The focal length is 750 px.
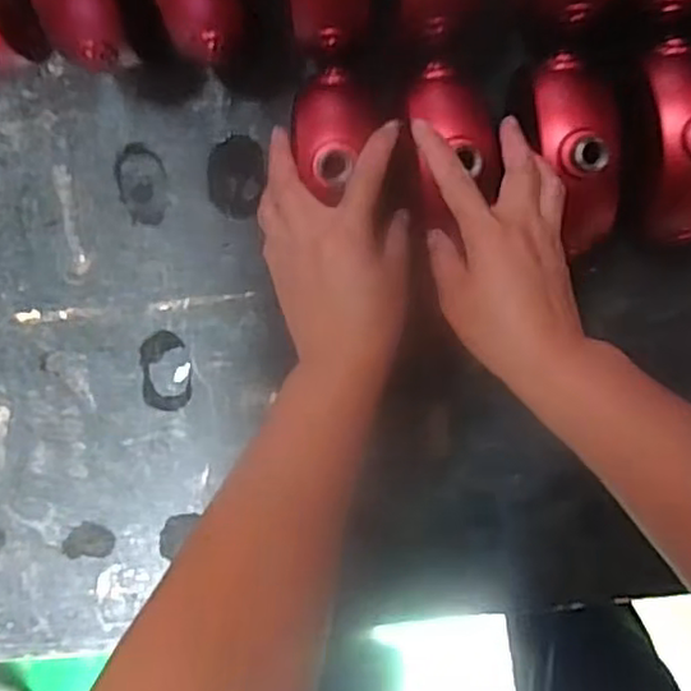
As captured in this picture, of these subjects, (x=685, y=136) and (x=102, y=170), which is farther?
(x=102, y=170)

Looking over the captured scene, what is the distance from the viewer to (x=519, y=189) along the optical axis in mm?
436

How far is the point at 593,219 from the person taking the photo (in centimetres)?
48.7

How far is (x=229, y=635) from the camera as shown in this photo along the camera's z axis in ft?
1.01

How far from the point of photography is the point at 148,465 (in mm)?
665

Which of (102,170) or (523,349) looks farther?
(102,170)

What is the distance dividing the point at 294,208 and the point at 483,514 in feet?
1.14

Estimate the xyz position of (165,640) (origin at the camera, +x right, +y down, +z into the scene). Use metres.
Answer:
(-0.067, 0.110, 0.306)

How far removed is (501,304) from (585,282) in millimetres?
232

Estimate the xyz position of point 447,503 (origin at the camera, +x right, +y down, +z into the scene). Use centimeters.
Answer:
(8.9, 13.3, 66.1)

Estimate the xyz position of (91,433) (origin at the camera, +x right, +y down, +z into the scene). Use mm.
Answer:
(-212, 71, 663)

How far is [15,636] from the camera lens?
27.46 inches

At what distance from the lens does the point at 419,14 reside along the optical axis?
471mm

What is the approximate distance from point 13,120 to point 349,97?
290 millimetres

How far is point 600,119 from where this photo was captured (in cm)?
47.3

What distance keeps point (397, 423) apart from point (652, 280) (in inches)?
9.49

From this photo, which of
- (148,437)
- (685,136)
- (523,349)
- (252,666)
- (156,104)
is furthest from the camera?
(148,437)

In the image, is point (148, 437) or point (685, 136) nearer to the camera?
point (685, 136)

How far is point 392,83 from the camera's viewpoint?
48.6 centimetres

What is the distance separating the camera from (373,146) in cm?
45.2

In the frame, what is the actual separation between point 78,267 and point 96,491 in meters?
0.19

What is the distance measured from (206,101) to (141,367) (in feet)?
0.74

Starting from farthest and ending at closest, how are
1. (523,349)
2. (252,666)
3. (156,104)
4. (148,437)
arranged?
(148,437) → (156,104) → (523,349) → (252,666)
